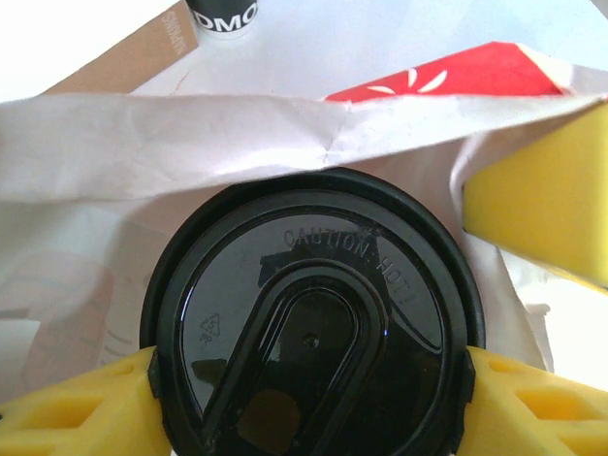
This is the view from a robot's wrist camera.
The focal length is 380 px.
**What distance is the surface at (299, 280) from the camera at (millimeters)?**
approx. 92 millimetres

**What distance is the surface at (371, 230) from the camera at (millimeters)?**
approx. 95 millimetres

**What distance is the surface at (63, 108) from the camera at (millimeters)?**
approx. 217 millimetres

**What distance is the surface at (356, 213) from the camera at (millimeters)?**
approx. 96 millimetres

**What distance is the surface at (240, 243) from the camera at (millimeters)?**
approx. 95 millimetres

